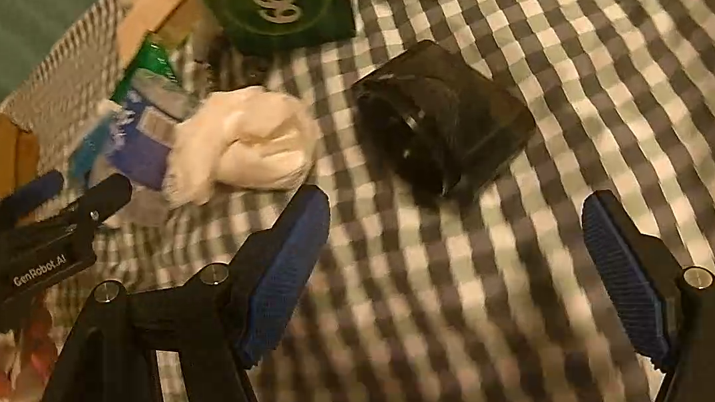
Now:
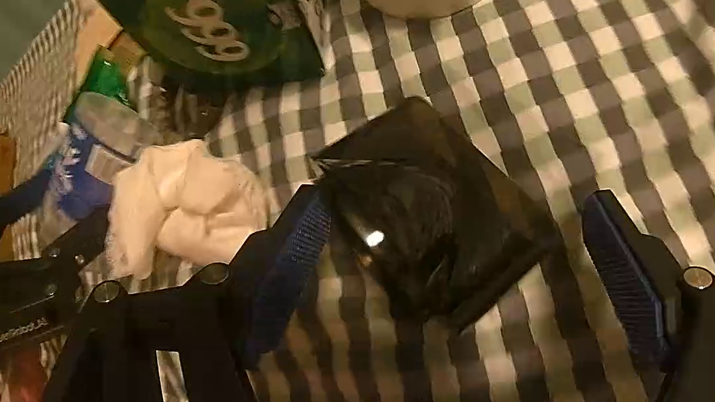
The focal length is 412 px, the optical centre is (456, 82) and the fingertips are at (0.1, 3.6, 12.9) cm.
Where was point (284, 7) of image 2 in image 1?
out of view
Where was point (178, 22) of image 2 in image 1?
out of view
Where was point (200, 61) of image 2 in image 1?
[260, 23]
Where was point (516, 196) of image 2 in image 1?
[505, 97]
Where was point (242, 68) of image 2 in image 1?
[291, 30]
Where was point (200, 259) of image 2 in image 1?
[252, 183]
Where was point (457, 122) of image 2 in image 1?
[459, 57]
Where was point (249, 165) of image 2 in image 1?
[299, 100]
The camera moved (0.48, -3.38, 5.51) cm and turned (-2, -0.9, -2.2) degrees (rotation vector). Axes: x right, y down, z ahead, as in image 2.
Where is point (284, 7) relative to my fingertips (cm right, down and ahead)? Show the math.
In image 1: out of view, so can't triangulate
Estimated depth ≈ 13.1 cm
Right of the camera ≈ -5.9 cm
Down from the camera ≈ -2.6 cm
Offset = (right, down, depth) - fingertips = (-5.9, -2.6, 13.1) - (0.1, 3.6, 12.9) = (-6.0, -6.2, 0.2) cm
Would closing now pinch that exact spot? no
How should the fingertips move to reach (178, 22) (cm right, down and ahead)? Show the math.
In image 1: out of view, so can't triangulate
Estimated depth ≈ 12.3 cm
Right of the camera ≈ -10.1 cm
Down from the camera ≈ -2.2 cm
Offset = (right, down, depth) - fingertips = (-10.1, -2.2, 12.3) - (0.1, 3.6, 12.9) = (-10.2, -5.8, -0.6) cm
Would closing now pinch that exact spot? no
